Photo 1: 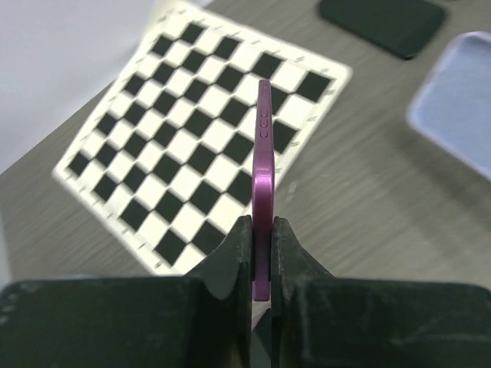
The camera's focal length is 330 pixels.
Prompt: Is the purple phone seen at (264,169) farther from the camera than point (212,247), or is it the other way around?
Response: point (212,247)

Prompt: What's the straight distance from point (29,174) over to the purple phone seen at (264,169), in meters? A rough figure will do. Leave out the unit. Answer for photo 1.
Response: 0.58

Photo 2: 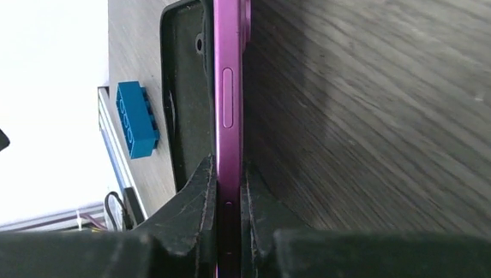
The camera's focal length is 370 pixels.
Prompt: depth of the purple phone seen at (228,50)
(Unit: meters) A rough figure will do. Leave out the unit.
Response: 0.11

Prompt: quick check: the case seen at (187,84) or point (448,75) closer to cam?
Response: point (448,75)

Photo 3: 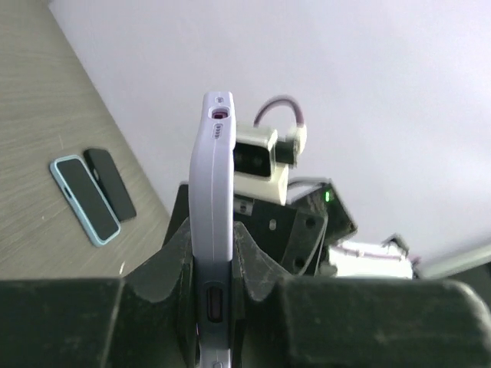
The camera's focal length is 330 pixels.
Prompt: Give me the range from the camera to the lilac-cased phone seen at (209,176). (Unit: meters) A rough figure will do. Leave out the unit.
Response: 0.09

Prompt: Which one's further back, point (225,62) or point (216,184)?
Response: point (225,62)

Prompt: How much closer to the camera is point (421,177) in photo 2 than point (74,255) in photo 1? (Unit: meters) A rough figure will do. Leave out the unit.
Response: 0.38

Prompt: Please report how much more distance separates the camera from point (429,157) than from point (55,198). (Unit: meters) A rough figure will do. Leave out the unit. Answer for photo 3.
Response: 0.34

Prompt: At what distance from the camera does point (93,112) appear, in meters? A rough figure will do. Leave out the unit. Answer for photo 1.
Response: 0.55

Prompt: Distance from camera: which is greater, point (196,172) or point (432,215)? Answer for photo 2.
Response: point (196,172)

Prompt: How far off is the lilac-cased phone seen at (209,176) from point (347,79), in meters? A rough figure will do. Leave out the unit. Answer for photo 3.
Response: 0.75

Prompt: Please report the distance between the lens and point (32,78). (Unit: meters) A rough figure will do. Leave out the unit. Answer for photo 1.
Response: 0.51

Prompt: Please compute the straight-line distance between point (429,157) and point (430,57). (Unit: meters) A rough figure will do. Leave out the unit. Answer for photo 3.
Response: 0.22

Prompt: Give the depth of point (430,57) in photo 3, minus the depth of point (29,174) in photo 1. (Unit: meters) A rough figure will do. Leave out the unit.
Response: 0.18

